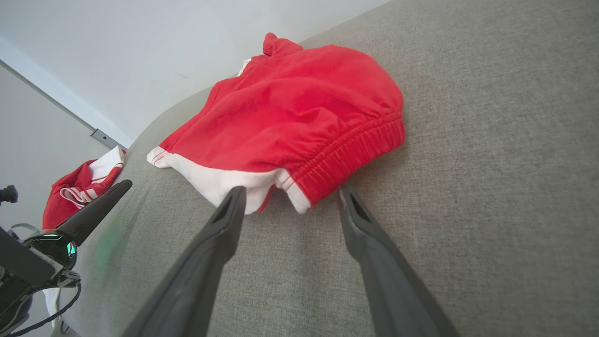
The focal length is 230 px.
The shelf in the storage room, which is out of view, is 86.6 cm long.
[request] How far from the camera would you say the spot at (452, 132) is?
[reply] 12.7 centimetres
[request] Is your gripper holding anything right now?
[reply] No, the gripper's fingers are open with nothing held between them.
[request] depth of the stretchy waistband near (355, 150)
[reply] 11.9 centimetres
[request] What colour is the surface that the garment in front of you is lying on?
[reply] Grey
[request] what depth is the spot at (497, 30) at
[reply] 14.8 centimetres
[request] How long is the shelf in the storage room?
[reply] 86.6 cm
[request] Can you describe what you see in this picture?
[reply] A crumpled red and white garment lies on a flat surface in front of two dark gripper fingers, with another red and white cloth item and some dark equipment off to the left.
